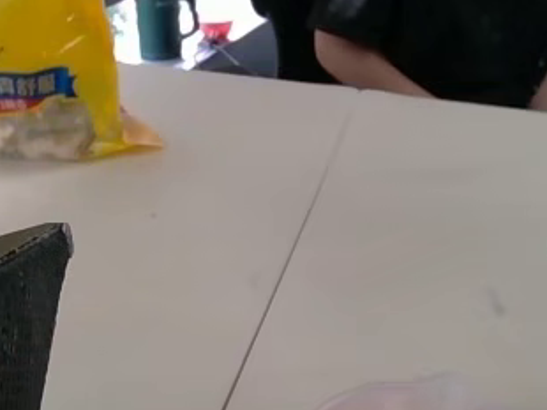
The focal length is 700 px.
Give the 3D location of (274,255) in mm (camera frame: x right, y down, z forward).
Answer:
(0, 36, 501)

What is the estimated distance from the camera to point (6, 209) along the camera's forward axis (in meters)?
0.536

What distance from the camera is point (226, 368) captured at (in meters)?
0.406

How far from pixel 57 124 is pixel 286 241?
0.216 metres

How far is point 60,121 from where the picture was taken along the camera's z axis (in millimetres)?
565

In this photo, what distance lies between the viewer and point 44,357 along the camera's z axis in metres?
0.088

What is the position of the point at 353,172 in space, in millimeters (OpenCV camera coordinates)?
(69, -28, 608)

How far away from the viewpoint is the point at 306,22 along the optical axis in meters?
1.046

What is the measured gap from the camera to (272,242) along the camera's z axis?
1.685ft

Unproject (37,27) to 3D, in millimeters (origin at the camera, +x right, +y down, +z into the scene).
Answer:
(-180, -136, 522)

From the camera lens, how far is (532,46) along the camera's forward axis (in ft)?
3.182

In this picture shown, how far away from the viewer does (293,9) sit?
3.404 ft

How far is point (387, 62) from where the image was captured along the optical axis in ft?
3.170
